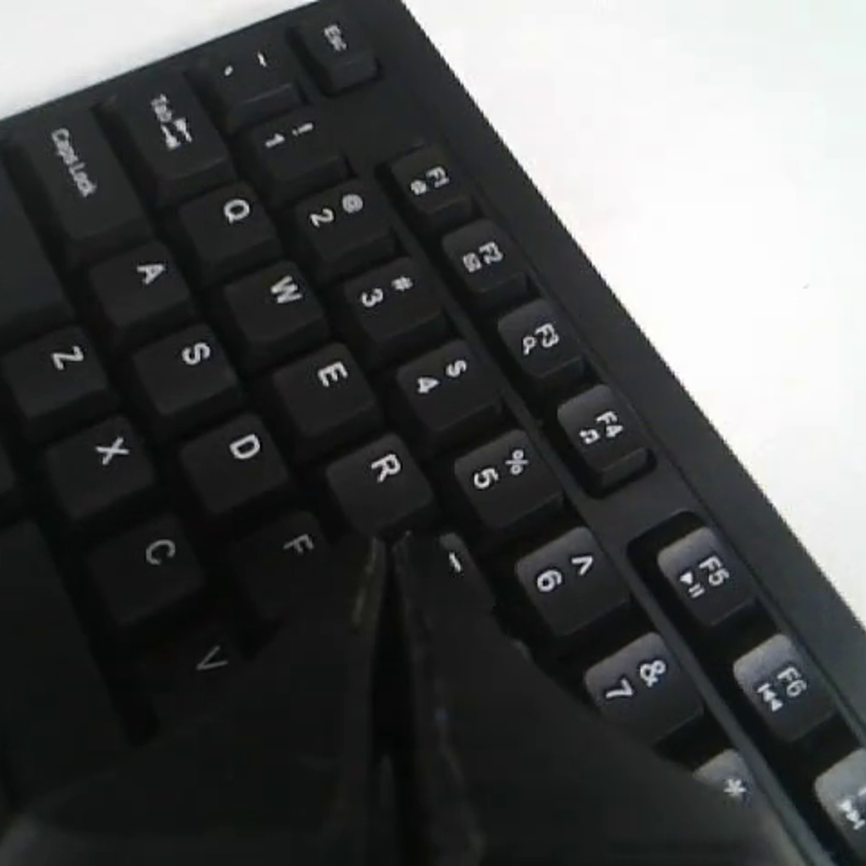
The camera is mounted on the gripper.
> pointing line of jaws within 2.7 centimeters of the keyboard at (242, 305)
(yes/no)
No
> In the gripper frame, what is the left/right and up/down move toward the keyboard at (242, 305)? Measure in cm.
2.4 centimeters left and 3.5 centimeters up
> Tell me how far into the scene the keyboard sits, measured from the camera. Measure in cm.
15.5 centimeters
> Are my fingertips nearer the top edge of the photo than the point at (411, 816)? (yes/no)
Yes
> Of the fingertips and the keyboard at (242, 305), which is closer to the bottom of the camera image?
The fingertips
